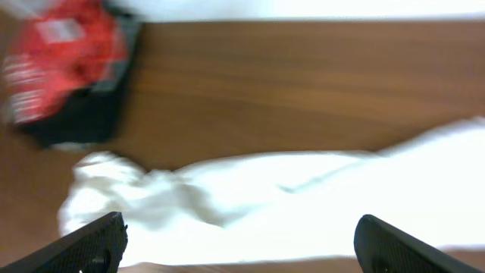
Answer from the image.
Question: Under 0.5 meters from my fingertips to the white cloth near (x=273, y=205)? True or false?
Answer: True

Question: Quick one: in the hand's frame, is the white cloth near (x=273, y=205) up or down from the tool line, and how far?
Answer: Down by 0.142 meters

